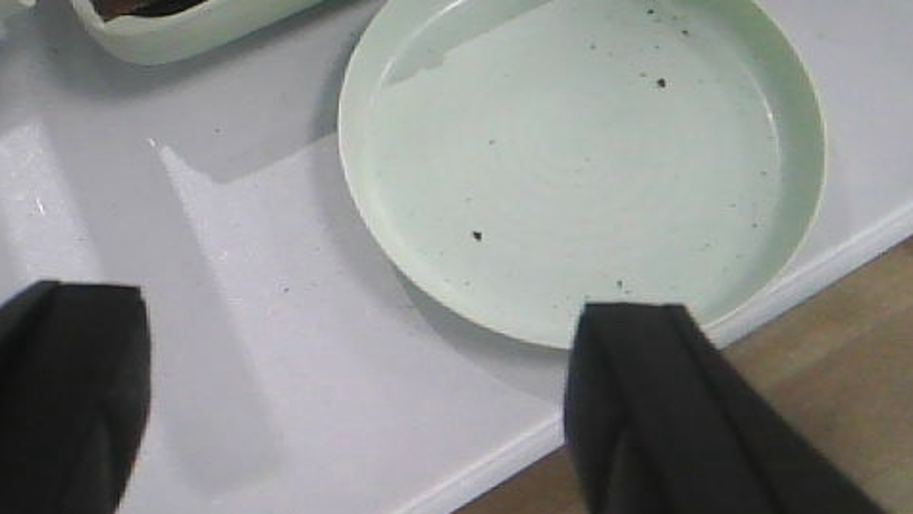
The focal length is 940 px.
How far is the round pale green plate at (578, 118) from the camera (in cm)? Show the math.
Real size ≈ 18.4 cm
Edges: (345, 169), (816, 101)
Size in the image = √((816 − 345)² + (169 − 101)²) = 476 px
Distance = focal length × real size ÷ size in the image = 940 × 18.4 ÷ 476 = 36.3 cm
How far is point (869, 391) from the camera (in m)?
1.118
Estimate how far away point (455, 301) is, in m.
0.348
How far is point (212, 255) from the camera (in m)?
0.371
